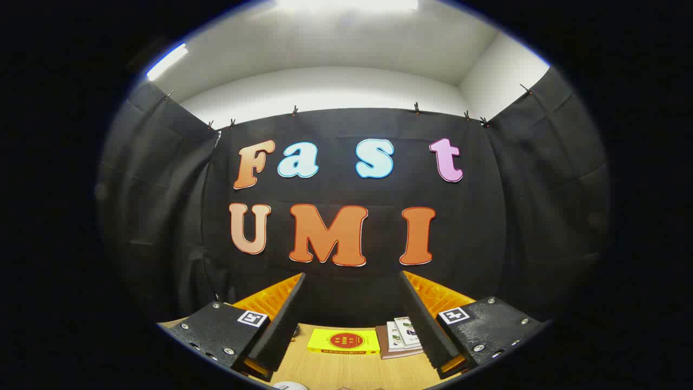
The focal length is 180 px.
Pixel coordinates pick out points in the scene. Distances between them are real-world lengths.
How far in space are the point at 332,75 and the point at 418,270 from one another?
1.918m

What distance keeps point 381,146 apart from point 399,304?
88.6cm

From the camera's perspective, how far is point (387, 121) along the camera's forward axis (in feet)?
2.944

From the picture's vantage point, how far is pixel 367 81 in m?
1.288

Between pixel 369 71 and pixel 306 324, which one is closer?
pixel 306 324

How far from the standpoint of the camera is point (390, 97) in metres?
1.242

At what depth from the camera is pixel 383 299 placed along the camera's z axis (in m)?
0.686

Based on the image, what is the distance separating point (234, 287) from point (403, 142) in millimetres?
1408

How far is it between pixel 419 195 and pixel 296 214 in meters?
0.585

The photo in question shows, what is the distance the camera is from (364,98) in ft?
4.038

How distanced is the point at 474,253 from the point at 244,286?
1.271 m

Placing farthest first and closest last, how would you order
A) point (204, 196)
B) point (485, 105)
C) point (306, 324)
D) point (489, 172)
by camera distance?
point (485, 105) → point (204, 196) → point (489, 172) → point (306, 324)

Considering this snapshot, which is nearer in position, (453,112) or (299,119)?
(299,119)

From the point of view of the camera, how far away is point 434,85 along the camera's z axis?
1.344 meters

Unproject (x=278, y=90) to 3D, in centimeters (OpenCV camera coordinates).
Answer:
(-69.5, -120.0, 124.7)

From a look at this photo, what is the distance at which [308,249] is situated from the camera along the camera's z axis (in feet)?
2.547

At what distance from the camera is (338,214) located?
31.20 inches

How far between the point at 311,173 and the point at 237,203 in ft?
1.634

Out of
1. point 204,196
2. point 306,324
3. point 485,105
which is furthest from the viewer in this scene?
point 485,105

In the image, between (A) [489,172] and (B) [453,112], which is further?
(B) [453,112]

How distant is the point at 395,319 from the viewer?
55.8cm

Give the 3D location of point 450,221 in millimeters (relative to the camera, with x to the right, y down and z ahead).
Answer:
(460, 105, 743)

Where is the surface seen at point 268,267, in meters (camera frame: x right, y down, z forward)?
(-0.432, 0.384, 0.789)
